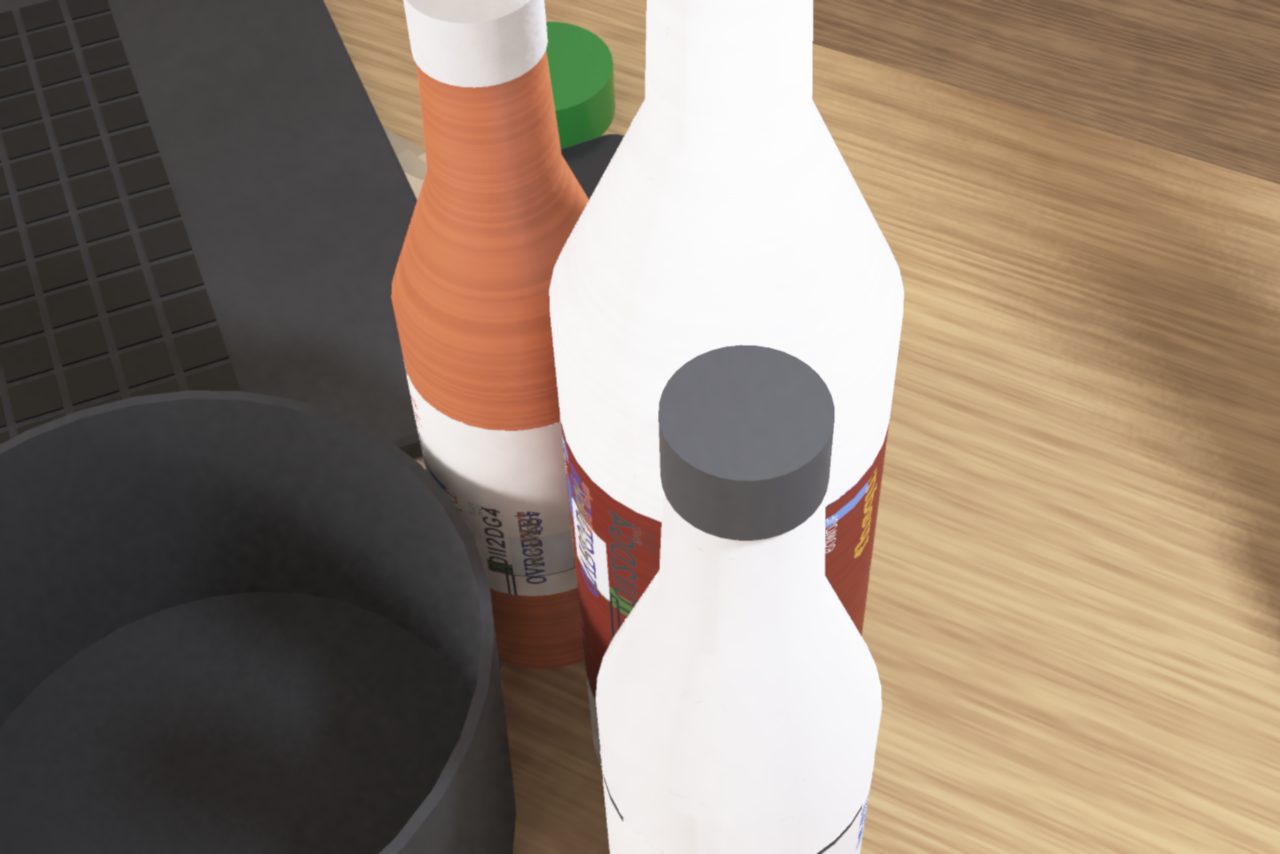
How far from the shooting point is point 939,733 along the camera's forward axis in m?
0.517

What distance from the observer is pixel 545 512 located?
47.3cm

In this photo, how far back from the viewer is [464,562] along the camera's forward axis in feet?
1.498

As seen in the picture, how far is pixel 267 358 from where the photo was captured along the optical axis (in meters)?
0.601

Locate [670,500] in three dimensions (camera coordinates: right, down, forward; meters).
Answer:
(0.005, 0.013, 0.305)

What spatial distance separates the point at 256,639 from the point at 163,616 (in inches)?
1.24

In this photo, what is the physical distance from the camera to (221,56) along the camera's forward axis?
705 millimetres

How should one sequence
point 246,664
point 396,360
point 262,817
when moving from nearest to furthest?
point 262,817, point 246,664, point 396,360

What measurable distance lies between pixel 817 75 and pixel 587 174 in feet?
0.369

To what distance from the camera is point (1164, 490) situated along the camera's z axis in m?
0.571

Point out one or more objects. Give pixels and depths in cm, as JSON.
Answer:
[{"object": "bottle", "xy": [740, 632], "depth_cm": 32.2}]

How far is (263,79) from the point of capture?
0.696m

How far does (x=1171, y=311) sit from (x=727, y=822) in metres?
0.341

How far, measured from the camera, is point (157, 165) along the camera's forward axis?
0.664 metres

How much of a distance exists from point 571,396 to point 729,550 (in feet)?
0.273

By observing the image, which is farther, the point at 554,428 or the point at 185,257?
the point at 185,257

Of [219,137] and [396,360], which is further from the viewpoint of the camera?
[219,137]

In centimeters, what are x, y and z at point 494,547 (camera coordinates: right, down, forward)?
(-4.0, 3.3, 48.7)
